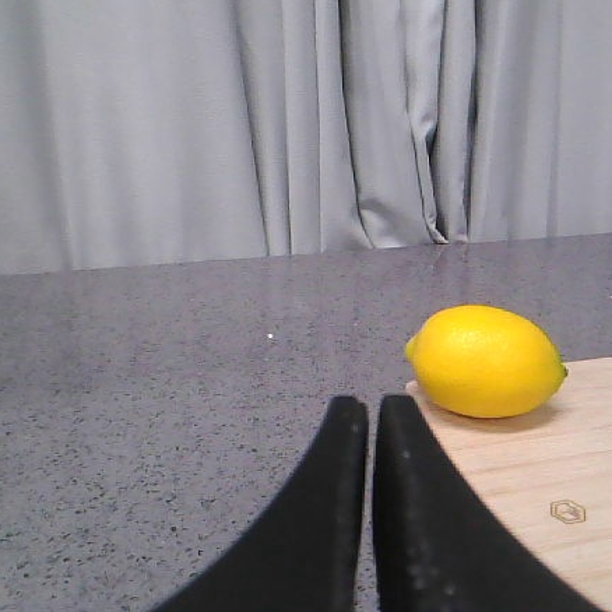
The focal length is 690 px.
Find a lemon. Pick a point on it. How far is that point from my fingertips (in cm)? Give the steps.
Where the fingertips would meet: pixel (371, 444), depth ≈ 11.6 cm
Lemon: pixel (482, 361), depth ≈ 37.6 cm
Forward = object depth − fingertip depth = 37.6 − 11.6 = 26.0 cm
Right of the fingertips ≈ 6.0 cm
Down from the fingertips ≈ 2.8 cm
Distance = √(forward² + right² + down²) = √(26.0² + 6.0² + 2.8²) = 26.8 cm
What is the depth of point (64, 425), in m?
0.430
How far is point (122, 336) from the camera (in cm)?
55.5
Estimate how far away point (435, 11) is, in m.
0.692
